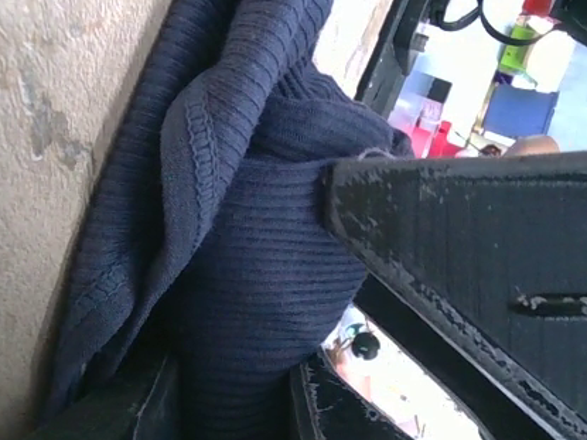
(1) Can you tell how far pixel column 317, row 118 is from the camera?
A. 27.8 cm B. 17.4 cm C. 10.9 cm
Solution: C. 10.9 cm
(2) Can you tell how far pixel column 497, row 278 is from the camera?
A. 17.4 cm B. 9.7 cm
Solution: B. 9.7 cm
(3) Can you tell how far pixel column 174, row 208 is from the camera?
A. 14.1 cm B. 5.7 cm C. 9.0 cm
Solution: C. 9.0 cm
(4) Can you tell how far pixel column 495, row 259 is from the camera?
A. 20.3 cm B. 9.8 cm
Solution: B. 9.8 cm
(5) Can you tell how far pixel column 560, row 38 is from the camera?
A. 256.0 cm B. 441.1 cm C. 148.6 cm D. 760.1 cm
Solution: A. 256.0 cm
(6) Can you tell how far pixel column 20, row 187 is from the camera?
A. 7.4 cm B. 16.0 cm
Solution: A. 7.4 cm
